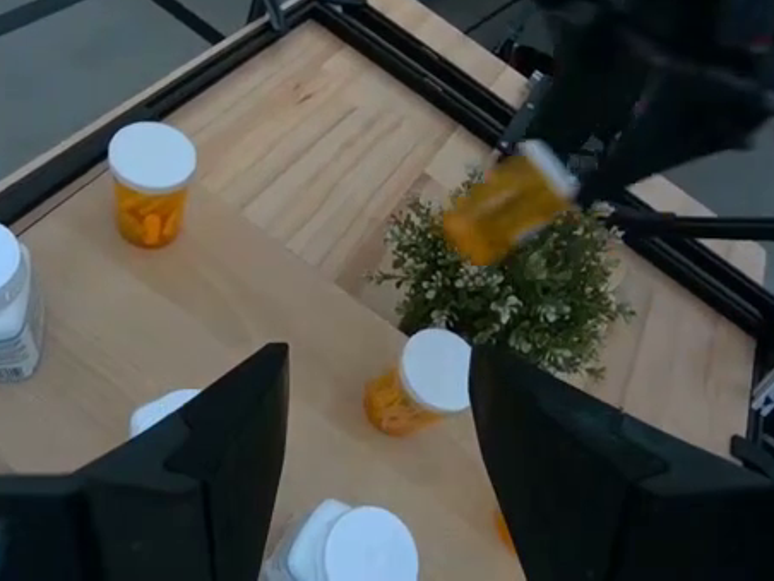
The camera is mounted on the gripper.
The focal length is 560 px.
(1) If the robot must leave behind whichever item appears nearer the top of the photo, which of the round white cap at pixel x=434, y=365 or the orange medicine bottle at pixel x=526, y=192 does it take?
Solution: the round white cap
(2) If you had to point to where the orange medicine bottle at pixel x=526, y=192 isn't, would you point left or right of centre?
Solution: left
